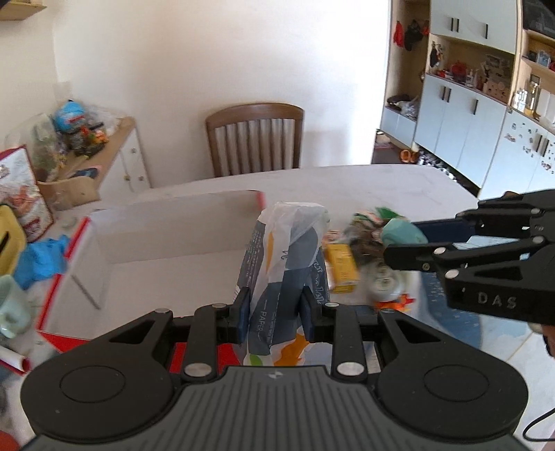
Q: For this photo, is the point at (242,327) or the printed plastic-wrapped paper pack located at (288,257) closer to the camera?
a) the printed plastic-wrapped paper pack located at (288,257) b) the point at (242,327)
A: b) the point at (242,327)
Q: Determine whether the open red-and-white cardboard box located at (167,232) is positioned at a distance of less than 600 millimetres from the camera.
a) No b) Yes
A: b) Yes
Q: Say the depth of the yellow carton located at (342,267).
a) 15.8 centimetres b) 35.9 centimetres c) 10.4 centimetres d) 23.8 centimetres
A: b) 35.9 centimetres
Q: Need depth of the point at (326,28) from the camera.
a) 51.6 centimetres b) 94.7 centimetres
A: b) 94.7 centimetres
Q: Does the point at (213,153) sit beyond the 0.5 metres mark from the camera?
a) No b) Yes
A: b) Yes
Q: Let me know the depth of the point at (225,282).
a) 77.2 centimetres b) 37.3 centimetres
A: b) 37.3 centimetres
